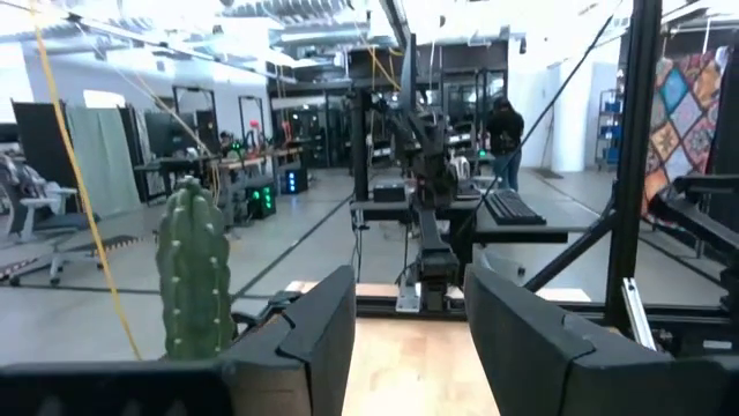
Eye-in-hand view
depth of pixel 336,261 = 362.7 cm
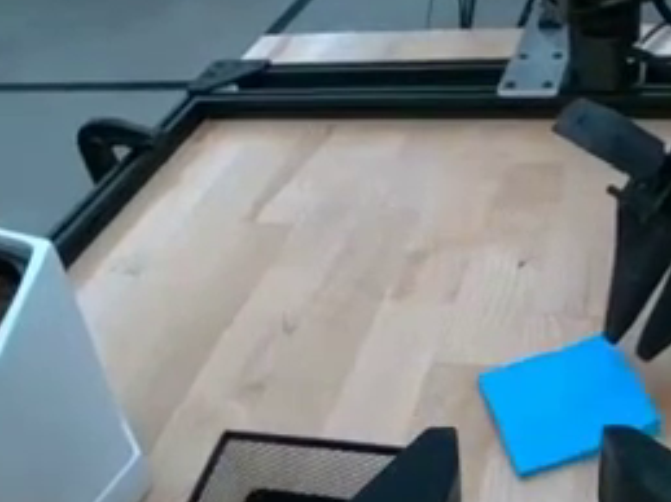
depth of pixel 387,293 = 54.8 cm
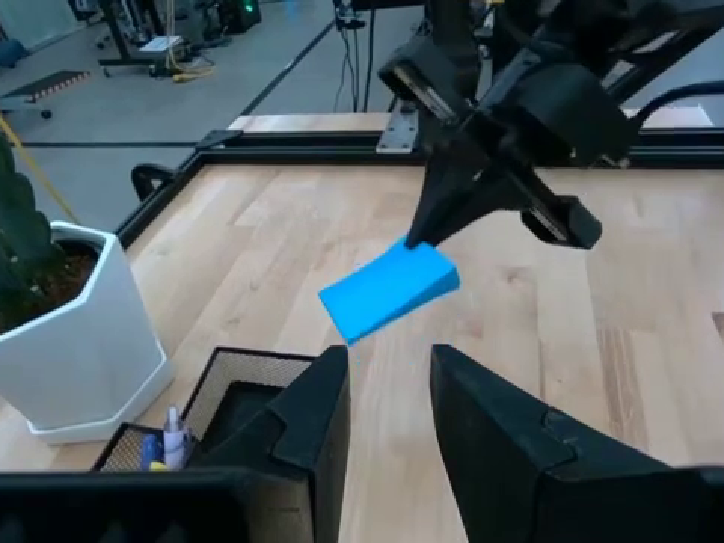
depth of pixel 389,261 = 31.2 cm
